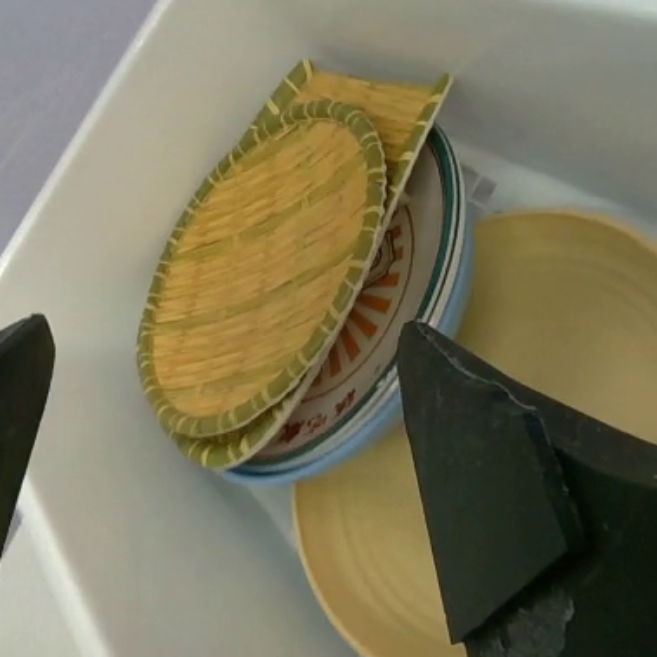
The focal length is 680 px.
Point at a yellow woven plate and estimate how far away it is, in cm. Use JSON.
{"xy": [269, 253], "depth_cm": 32.7}
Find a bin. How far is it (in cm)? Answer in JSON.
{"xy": [635, 97], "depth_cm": 22.2}
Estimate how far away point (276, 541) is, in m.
0.34
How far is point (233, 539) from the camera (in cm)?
32.0
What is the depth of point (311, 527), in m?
0.31
